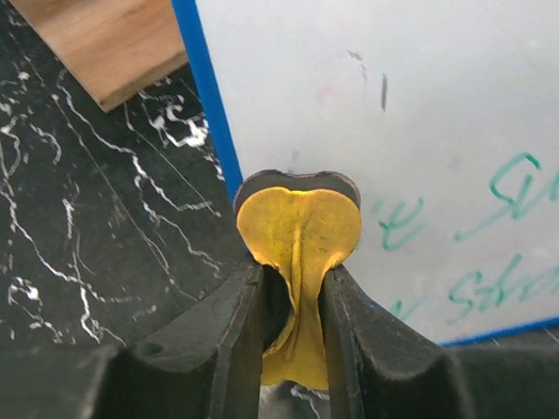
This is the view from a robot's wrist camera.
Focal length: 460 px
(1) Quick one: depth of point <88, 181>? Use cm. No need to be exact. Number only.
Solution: 30
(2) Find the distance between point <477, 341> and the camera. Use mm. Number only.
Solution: 232
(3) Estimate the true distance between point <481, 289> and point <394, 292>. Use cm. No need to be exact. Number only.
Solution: 4
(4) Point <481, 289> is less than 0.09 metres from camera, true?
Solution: no
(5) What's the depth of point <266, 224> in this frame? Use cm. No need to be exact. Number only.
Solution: 13
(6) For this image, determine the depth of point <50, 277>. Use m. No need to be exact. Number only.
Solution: 0.27
